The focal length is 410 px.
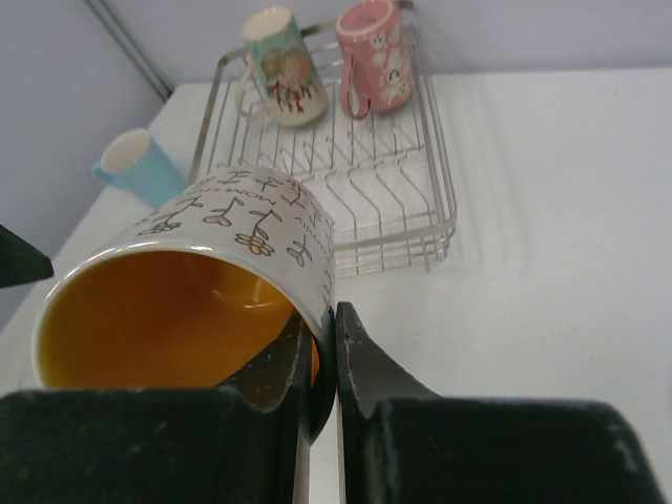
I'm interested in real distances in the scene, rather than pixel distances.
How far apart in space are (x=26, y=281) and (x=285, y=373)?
0.741 feet

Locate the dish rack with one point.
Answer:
[446,200]

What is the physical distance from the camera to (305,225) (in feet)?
0.52

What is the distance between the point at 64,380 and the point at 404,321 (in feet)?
1.18

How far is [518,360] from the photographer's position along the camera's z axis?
39.0 centimetres

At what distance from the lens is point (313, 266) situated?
0.14m

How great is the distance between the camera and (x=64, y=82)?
0.72 meters

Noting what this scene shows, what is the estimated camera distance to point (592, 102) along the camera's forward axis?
1.708ft

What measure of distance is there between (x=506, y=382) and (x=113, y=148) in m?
0.61

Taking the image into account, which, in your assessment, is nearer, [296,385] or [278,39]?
[296,385]

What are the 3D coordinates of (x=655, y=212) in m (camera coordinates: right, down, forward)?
(0.334, -0.045, 0.424)

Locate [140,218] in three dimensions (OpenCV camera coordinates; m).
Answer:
(-0.323, -0.060, 0.675)

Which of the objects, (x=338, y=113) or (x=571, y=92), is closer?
(x=571, y=92)

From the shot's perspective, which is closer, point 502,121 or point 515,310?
point 515,310

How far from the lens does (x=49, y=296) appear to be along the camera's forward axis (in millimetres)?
109

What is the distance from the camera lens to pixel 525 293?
42.1 cm

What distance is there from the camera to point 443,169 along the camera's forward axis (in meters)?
0.53

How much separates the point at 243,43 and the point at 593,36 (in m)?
0.55
